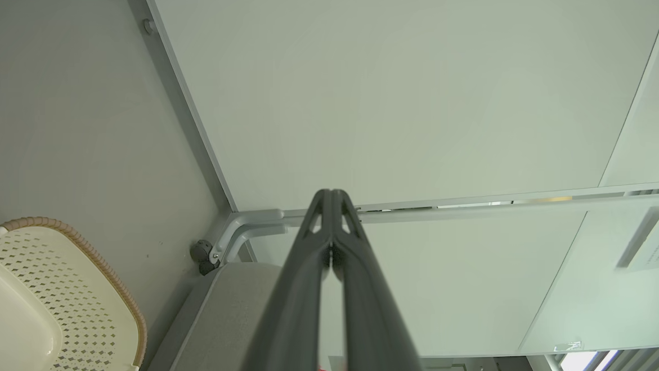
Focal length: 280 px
Q: How far from the camera would you say pixel <46, 180> is?
(a) 28 inches (b) 17 inches
A: b
Q: Is it pixel <419, 66> or pixel <44, 174> that's closer to the camera?
(a) pixel <44, 174> (b) pixel <419, 66>
A: a
Q: Out of pixel <591, 142> and pixel <93, 195>, which one is the farther away?
(a) pixel <591, 142> (b) pixel <93, 195>
A: a
